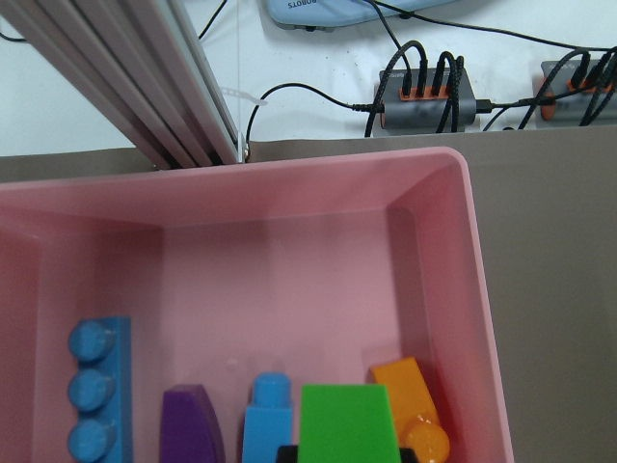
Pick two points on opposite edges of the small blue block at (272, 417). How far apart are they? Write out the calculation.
Real span ≈ 3.2 cm
Edges: (244, 416), (292, 419)
Span in pixels = √((292 − 244)² + (419 − 416)²) = 48 px
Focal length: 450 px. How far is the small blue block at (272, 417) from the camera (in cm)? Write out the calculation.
Depth = focal length × real span / span in pixels = 450 × 3.2 / 48 = 30.0 cm
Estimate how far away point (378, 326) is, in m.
0.339
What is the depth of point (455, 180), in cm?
26.7
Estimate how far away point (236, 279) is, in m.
0.349
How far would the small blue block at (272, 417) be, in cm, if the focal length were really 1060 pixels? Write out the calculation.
Depth = focal length × real span / span in pixels = 1060 × 3.2 / 48 = 70.7 cm
